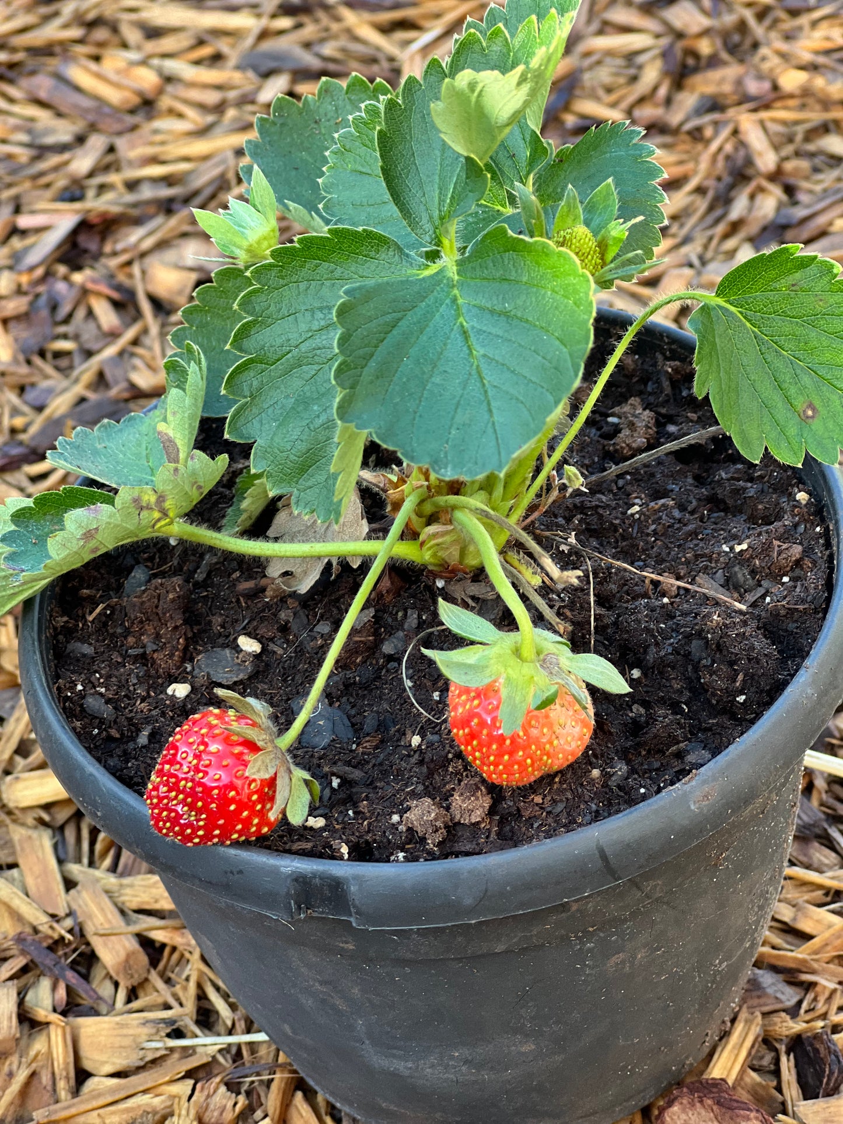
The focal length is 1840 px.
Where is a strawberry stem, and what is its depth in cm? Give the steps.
Location: (351, 616)
Endpoints: (283, 751), (420, 488)
Span in pixels = √((420 − 283)² + (751 − 488)²) = 297 px
Real span ≈ 6.6 cm
Distance from the camera = focal length × real span / span in pixels = 1840 × 6.6 / 297 = 40.9 cm
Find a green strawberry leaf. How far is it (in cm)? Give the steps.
Location: (301, 360)
Endpoints: (275, 492), (331, 227)
Span in pixels = √((331 − 275)² + (492 − 227)²) = 271 px
Real span ≈ 6.0 cm
Distance from the camera = focal length × real span / span in pixels = 1840 × 6.0 / 271 = 40.7 cm
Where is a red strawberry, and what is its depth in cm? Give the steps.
Location: (521, 745)
Endpoints: (451, 724), (587, 744)
Span in pixels = √((587 − 451)² + (744 − 724)²) = 137 px
Real span ≈ 3.0 cm
Distance from the camera = focal length × real span / span in pixels = 1840 × 3.0 / 137 = 40.3 cm
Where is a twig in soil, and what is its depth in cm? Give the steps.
Location: (649, 573)
Endpoints: (538, 533), (745, 609)
Span in pixels = √((745 − 538)² + (609 − 533)²) = 221 px
Real span ≈ 5.5 cm
Distance from the camera = focal length × real span / span in pixels = 1840 × 5.5 / 221 = 45.8 cm
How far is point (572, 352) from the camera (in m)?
0.369
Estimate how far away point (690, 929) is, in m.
0.432
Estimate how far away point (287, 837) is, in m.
0.416
